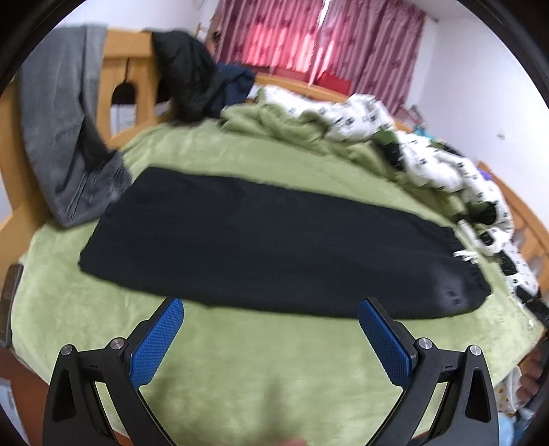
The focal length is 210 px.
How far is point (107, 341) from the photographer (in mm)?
161

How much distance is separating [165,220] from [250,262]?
0.490ft

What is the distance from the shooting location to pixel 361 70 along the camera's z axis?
1.629 m

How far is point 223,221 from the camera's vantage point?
32.4 centimetres

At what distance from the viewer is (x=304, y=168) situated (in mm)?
617

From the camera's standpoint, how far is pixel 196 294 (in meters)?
0.235

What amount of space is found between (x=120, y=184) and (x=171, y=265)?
25.8 centimetres

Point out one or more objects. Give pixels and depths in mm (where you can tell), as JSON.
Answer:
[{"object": "black pants", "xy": [260, 247], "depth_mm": 303}, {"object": "grey jeans", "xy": [65, 144]}]

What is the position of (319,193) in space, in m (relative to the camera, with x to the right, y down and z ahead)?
(0.117, -0.109, 0.494)

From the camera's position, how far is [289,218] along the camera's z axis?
399mm

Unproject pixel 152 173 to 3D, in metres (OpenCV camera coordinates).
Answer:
(-0.251, -0.140, 0.385)

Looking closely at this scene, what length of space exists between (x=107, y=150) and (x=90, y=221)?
183 mm

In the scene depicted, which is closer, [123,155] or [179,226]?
[179,226]

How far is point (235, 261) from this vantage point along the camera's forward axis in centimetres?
27.7

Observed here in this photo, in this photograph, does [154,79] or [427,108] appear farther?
[427,108]

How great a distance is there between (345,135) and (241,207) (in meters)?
0.579

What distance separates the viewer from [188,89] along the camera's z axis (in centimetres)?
59.4
